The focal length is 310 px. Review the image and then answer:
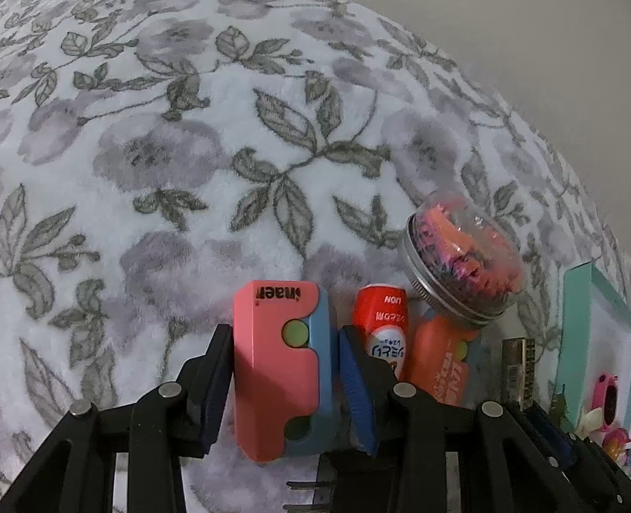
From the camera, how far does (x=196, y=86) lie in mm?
157

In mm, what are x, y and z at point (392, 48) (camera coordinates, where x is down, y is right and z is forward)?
(-189, 76, 227)

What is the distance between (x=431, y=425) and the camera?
0.06 m

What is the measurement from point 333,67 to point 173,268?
179mm

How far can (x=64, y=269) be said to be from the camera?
0.349ft

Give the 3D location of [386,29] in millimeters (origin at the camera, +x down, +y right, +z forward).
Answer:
(-226, 78, 239)

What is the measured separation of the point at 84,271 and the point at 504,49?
1.353 feet

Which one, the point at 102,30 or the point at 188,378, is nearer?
the point at 188,378

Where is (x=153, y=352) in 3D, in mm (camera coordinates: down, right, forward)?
(41, -67, 110)

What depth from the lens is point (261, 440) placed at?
0.09m

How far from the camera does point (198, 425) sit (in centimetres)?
6.5

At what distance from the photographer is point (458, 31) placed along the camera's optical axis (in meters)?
0.24

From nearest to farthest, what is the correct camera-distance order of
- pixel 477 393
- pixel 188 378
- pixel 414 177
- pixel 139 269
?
pixel 188 378 → pixel 139 269 → pixel 477 393 → pixel 414 177

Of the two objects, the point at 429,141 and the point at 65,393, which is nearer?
the point at 65,393

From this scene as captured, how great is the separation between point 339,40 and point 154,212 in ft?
0.67

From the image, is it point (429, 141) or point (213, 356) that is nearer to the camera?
point (213, 356)

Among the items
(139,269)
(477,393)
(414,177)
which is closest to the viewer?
(139,269)

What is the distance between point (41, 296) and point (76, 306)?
2.2cm

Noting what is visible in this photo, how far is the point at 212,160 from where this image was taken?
0.14 meters

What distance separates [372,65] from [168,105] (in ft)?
0.53

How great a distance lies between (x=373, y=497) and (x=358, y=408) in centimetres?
5.2

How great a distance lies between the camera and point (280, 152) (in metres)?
0.16

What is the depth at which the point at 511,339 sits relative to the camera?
0.453 feet
